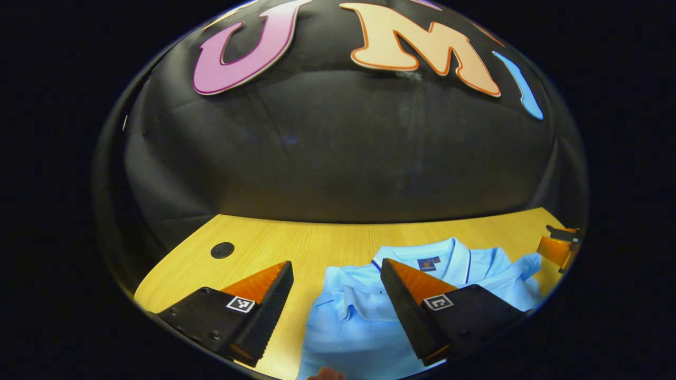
the point at (264, 190) camera range: 30.5 cm
camera-to-point at (300, 258) distance: 24.2 cm
z offset the point at (300, 189) from the point at (232, 302): 23.9 cm
deeper of the point at (319, 241) and the point at (223, 274): the point at (319, 241)
